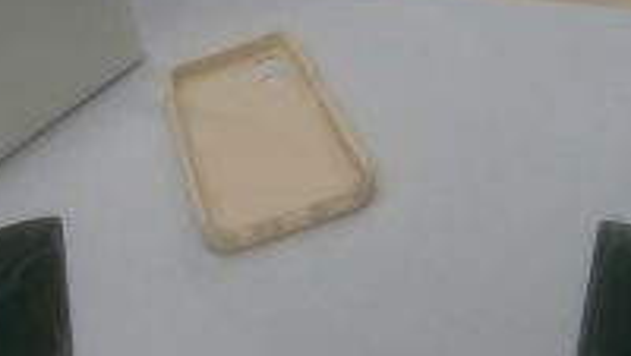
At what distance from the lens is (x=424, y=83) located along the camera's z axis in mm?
371

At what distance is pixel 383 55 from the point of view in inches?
15.80

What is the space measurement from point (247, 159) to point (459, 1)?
0.581 ft

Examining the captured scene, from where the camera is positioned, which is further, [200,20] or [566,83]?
[200,20]

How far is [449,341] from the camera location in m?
0.245

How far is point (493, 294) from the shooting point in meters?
0.257

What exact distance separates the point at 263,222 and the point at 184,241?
0.135 ft

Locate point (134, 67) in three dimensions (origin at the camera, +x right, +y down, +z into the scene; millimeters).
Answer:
(-121, -73, 451)

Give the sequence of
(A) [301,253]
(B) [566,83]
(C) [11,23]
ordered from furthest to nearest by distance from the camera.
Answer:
1. (C) [11,23]
2. (B) [566,83]
3. (A) [301,253]

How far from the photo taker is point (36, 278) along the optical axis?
80 millimetres

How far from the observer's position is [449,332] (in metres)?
0.248

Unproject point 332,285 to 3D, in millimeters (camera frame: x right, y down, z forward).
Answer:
(6, 43, 275)

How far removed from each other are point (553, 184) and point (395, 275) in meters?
0.080

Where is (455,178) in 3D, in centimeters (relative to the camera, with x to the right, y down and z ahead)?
(6.2, 0.0, 31.0)

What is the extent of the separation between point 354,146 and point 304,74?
0.286 feet

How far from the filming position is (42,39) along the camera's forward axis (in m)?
0.387

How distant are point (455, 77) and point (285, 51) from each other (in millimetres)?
109

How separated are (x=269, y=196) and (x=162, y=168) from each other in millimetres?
71

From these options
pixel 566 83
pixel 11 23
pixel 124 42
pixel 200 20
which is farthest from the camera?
pixel 200 20

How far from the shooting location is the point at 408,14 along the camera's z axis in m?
0.432

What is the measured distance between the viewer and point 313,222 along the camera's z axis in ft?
0.998

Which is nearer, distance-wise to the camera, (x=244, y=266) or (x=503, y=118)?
(x=244, y=266)
